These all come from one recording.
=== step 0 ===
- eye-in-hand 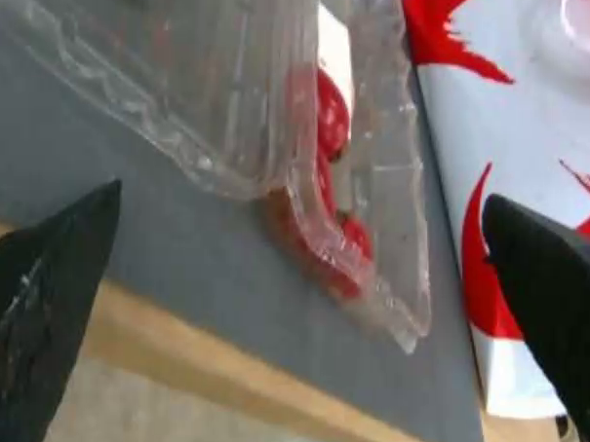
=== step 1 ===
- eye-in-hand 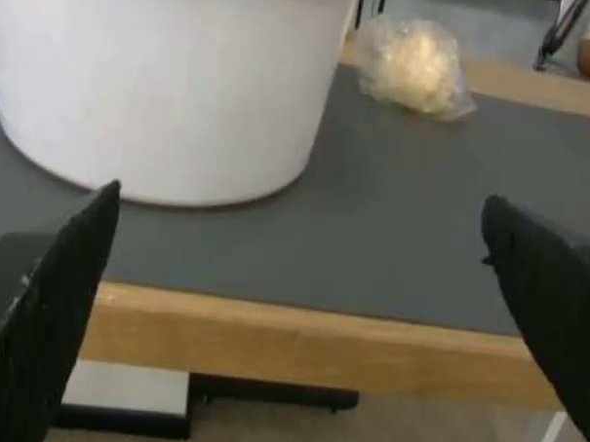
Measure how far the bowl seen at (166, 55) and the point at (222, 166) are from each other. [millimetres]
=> about 51 mm
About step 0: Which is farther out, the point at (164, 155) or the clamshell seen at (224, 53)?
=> the clamshell seen at (224, 53)
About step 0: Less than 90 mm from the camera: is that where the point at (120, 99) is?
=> no
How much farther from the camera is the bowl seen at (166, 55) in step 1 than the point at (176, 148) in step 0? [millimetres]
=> 41 mm
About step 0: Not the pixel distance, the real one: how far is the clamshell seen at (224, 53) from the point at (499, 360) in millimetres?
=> about 267 mm
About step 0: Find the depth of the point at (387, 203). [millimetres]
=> about 231 mm
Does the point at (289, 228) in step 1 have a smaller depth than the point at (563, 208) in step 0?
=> yes
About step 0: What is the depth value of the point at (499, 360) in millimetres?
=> about 344 mm
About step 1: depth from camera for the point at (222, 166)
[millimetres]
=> about 222 mm
